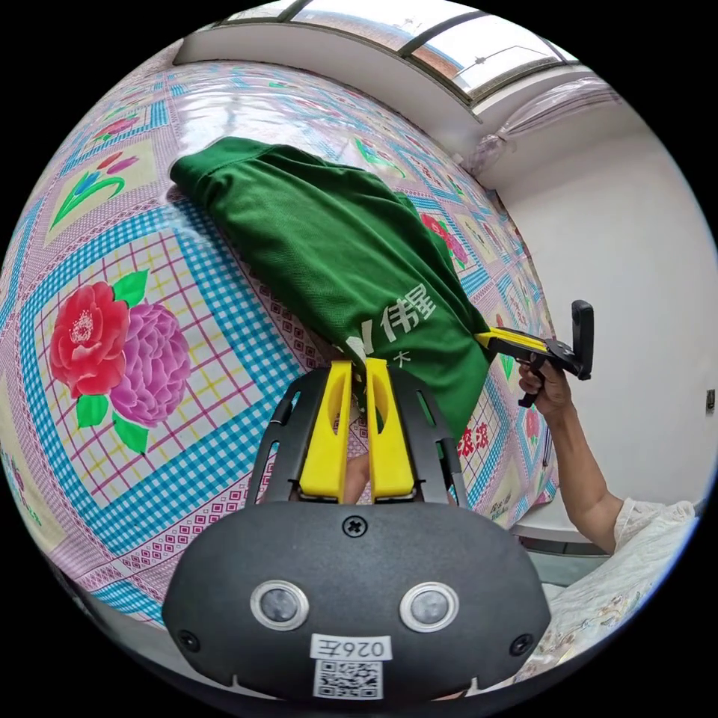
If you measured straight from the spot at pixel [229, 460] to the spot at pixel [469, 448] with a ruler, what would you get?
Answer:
I get 13.4 inches.
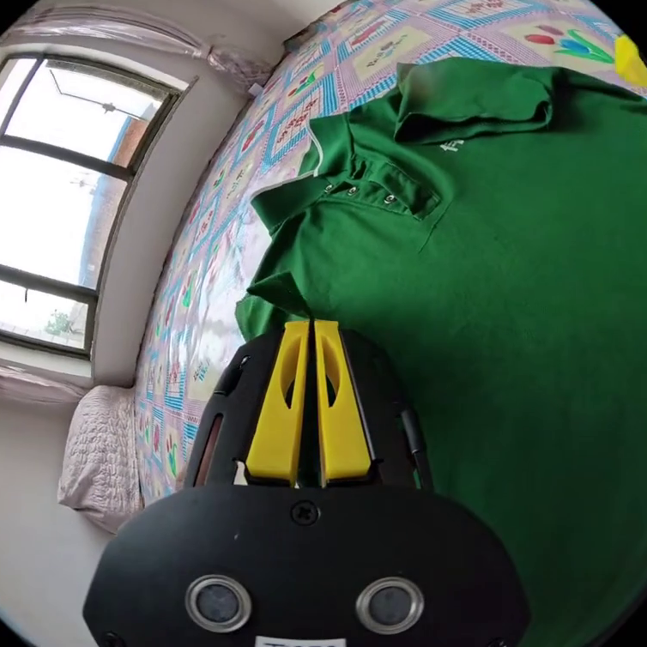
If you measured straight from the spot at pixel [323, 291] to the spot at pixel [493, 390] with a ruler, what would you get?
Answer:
I get 7.3 inches.
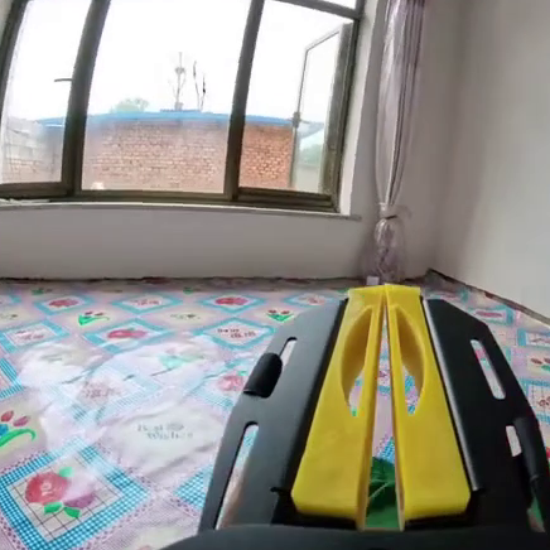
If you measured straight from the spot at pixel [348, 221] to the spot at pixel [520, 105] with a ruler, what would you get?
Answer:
I get 44.8 inches.
